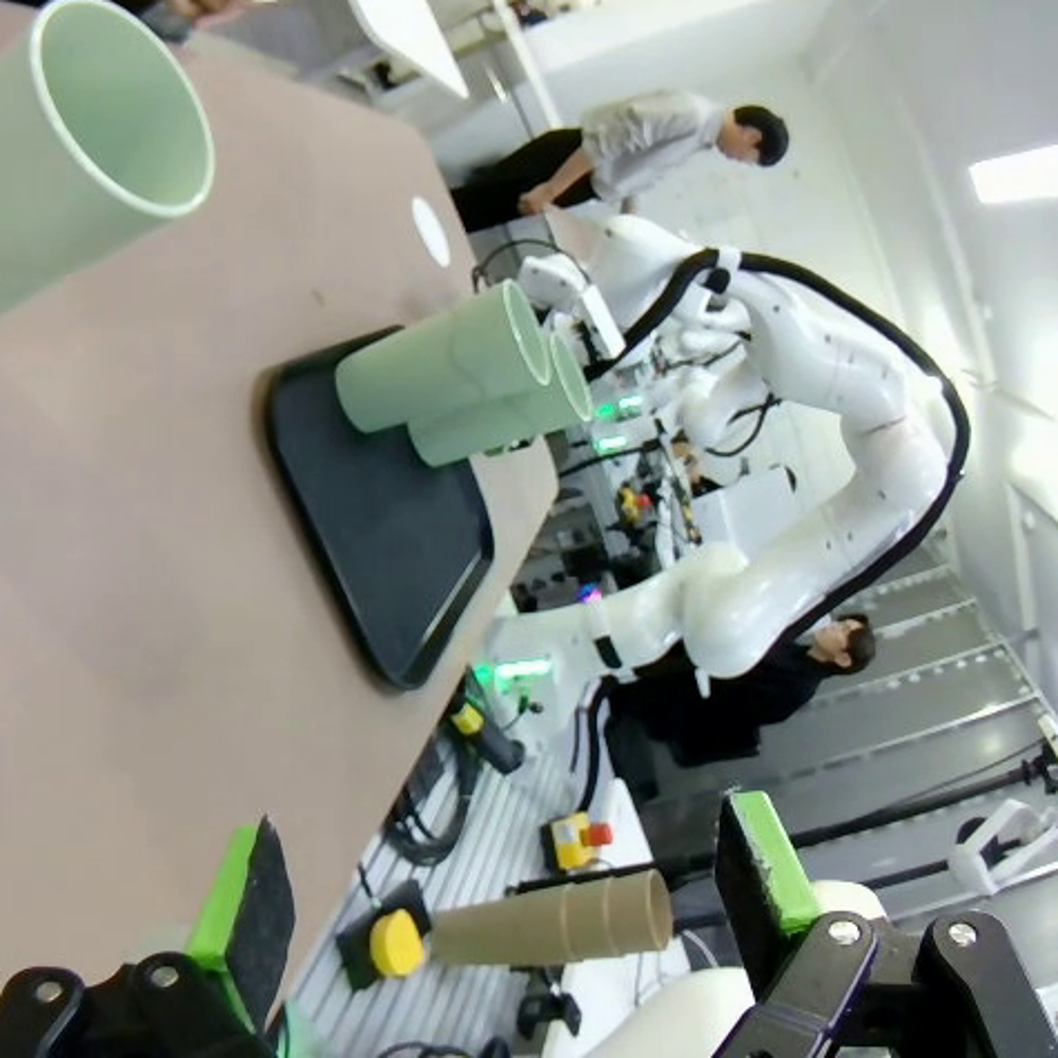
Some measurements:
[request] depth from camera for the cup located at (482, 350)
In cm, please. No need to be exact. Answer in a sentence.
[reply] The cup located at (482, 350) has a depth from the camera of 59cm.
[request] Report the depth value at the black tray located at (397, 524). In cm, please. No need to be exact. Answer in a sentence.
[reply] The black tray located at (397, 524) has a depth from the camera of 69cm.
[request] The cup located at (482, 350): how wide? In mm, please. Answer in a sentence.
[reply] Width-wise, the cup located at (482, 350) comes in at 74mm.
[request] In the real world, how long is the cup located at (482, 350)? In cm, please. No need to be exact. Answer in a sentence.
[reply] A ruler laid along the cup located at (482, 350) would read about 17cm.
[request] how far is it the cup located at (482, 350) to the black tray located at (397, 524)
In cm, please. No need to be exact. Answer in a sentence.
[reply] distance from the cup located at (482, 350) to the black tray located at (397, 524) is roughly 17cm
